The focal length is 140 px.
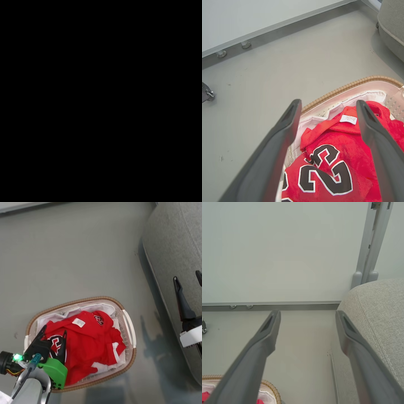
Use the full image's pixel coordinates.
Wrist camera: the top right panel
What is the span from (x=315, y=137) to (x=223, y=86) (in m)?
0.428

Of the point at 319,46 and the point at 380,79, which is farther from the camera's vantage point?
the point at 319,46

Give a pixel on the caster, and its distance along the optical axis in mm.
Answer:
(202, 92), 469 mm

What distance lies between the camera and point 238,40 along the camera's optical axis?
53.1 centimetres

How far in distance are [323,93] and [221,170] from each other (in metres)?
0.362

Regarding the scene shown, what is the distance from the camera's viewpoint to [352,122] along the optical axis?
0.835 ft

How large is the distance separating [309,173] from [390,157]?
0.552 ft

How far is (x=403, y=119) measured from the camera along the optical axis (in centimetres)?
28.9

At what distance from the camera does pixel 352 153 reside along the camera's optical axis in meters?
0.229

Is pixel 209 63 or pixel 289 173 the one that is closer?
pixel 289 173

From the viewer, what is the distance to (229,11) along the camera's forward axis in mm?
443

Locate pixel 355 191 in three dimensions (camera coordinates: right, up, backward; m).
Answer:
(0.076, -0.132, -0.190)

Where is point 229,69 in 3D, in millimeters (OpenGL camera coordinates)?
(-277, 123, -568)

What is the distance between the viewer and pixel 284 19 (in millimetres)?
525

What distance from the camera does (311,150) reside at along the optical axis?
25.4cm

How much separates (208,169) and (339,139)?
15.10 inches

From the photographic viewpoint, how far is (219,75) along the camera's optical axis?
0.560 meters

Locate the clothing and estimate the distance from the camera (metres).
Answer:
(338,157), 0.212 metres

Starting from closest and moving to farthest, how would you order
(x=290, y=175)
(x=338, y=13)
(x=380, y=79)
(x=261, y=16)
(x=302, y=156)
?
(x=290, y=175)
(x=302, y=156)
(x=380, y=79)
(x=261, y=16)
(x=338, y=13)
